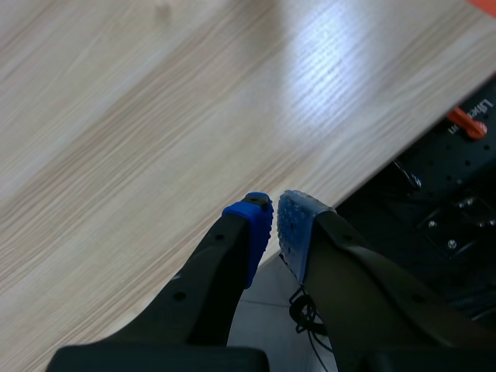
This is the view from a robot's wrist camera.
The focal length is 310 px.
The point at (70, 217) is 0 cm above the table.
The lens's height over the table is 21 cm.
